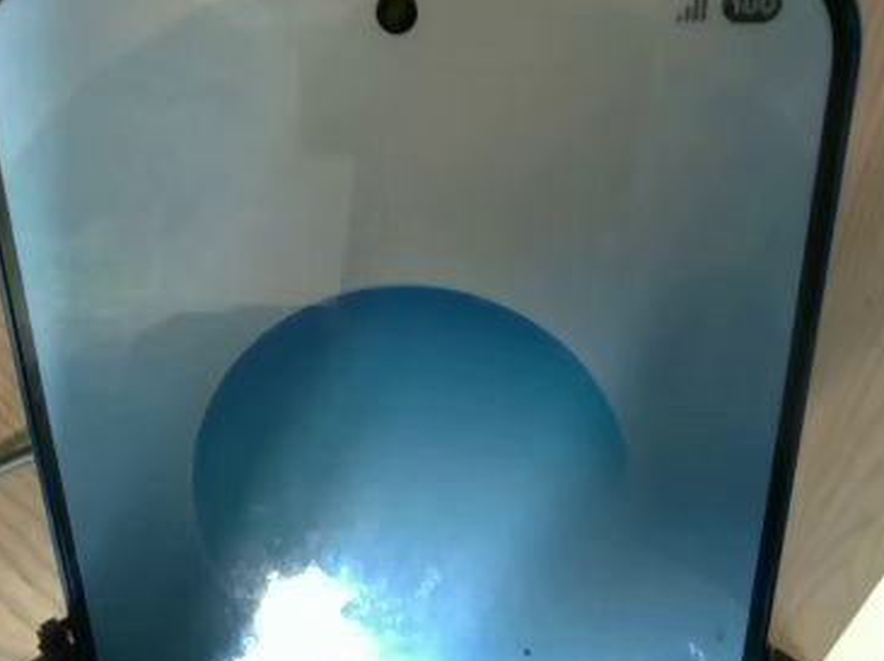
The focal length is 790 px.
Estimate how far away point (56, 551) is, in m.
0.09
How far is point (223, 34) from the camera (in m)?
0.07
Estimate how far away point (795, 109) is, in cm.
6.6
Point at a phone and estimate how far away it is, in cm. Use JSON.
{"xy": [409, 223], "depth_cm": 7.0}
